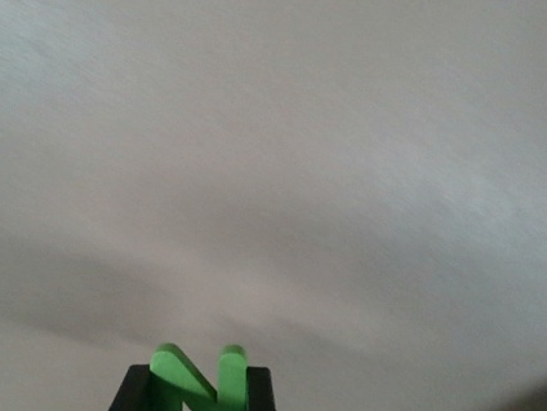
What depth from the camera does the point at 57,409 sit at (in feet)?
0.69

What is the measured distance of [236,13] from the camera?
0.652ft

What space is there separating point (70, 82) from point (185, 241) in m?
0.08

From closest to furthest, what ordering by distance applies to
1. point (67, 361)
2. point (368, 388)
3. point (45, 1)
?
point (45, 1)
point (67, 361)
point (368, 388)

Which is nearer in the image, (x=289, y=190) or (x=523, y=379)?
(x=289, y=190)

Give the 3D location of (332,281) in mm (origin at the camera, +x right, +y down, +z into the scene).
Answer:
(25, 33, 220)

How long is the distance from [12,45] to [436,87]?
6.75 inches

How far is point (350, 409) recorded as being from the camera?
0.755 feet

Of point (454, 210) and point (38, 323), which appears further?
point (454, 210)

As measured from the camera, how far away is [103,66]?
0.19 m

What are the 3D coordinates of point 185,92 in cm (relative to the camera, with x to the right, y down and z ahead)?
(-3.6, -4.5, 20.0)

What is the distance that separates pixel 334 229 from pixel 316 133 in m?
0.04

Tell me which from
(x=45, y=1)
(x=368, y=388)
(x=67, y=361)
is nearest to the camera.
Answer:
(x=45, y=1)

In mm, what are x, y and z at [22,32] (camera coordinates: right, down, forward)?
(-97, -67, 187)

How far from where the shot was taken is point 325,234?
0.22m

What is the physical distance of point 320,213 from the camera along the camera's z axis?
215 mm

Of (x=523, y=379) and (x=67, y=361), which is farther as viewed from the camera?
(x=523, y=379)

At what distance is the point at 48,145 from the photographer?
0.20 meters

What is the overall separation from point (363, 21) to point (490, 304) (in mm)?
136

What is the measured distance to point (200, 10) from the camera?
197 mm

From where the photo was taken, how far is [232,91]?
0.665ft

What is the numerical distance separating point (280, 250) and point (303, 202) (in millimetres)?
23

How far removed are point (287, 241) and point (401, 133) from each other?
6.6 cm
